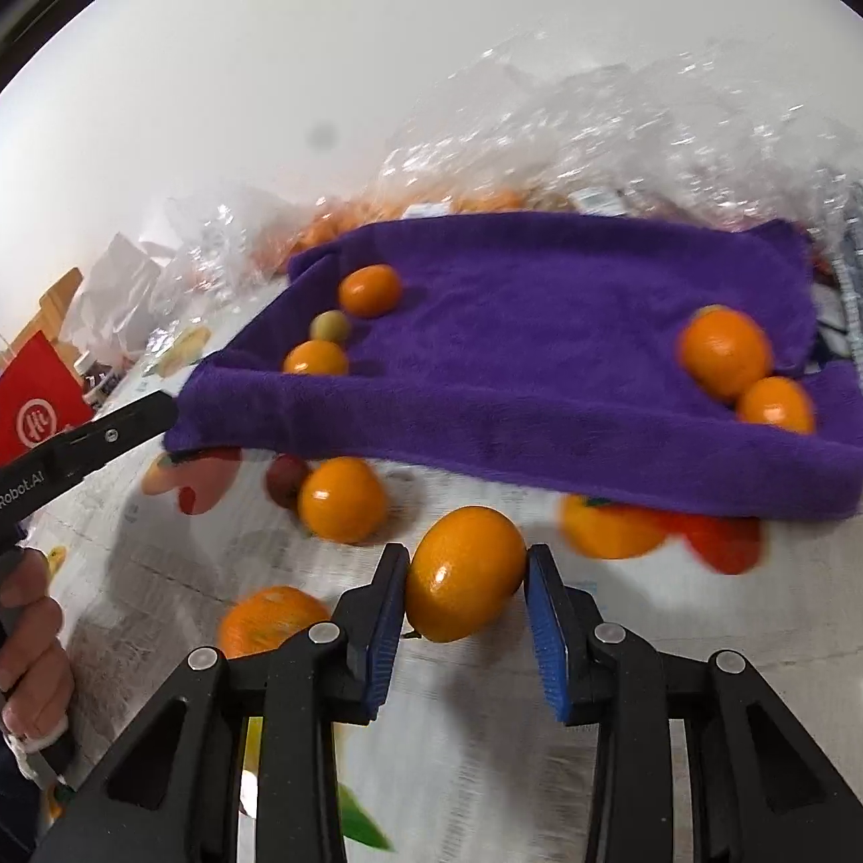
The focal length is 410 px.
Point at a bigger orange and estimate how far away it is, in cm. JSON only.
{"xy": [467, 564], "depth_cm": 10.1}
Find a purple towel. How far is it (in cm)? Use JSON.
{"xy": [523, 360], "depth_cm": 20.3}
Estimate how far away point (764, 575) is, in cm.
11.4
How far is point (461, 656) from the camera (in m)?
0.120
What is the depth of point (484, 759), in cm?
9.6
